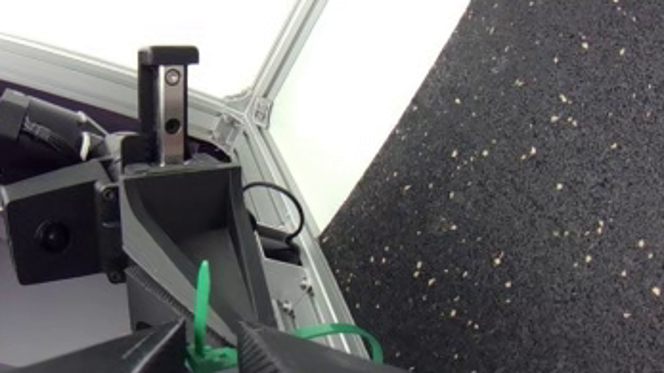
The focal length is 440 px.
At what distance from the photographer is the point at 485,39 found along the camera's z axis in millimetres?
395

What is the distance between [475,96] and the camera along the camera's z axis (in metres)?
0.391

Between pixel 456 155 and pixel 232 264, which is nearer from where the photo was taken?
pixel 232 264

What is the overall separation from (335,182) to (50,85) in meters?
0.504

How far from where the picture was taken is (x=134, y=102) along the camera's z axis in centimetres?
69.0

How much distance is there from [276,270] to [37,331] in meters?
1.305

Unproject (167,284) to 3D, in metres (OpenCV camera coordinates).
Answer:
(-0.053, 0.032, 0.132)

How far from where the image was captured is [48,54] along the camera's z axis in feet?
1.908

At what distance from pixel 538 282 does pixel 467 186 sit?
0.111m

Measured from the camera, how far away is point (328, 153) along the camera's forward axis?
1.952ft

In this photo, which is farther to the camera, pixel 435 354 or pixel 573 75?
pixel 435 354

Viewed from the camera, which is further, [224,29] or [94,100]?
[224,29]

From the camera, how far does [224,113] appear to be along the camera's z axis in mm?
760

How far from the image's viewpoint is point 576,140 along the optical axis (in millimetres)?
295

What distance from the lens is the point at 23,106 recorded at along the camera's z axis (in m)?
0.193

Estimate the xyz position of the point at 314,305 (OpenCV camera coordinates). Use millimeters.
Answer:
(-16, 129, 464)

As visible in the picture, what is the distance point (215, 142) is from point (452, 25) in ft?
1.629

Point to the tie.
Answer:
(203, 343)
